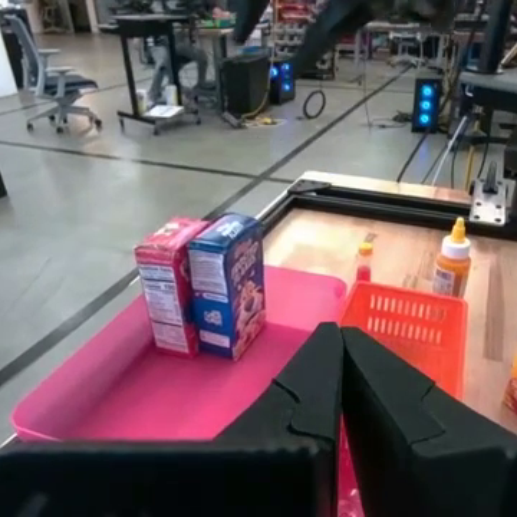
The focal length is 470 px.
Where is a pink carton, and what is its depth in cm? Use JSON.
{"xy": [167, 280], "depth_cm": 41.7}
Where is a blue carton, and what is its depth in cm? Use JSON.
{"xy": [227, 282], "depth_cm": 41.5}
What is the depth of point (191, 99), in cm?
495.1
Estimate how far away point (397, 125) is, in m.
4.430
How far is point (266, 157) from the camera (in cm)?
366.6
